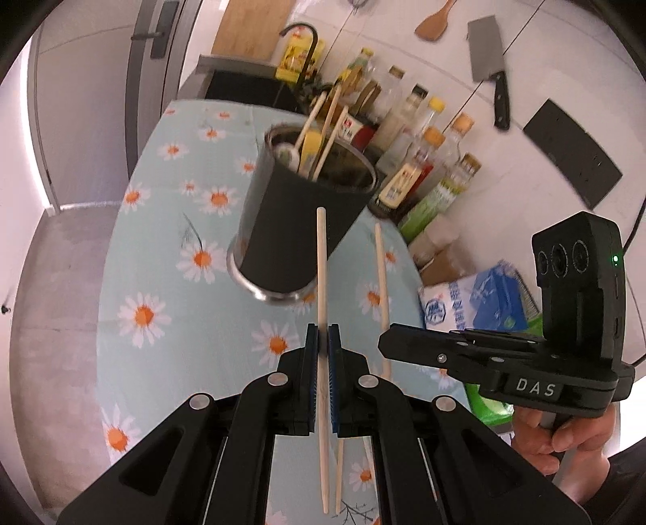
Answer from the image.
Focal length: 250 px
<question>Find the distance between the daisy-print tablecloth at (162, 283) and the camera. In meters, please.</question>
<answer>0.233m</answer>
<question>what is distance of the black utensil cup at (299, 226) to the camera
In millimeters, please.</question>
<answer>195mm</answer>
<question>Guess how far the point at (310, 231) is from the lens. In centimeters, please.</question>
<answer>19.9cm</answer>
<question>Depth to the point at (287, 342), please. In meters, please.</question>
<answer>0.262m</answer>
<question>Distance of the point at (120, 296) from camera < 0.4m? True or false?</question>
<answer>true</answer>
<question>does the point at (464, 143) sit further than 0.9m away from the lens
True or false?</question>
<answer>false</answer>
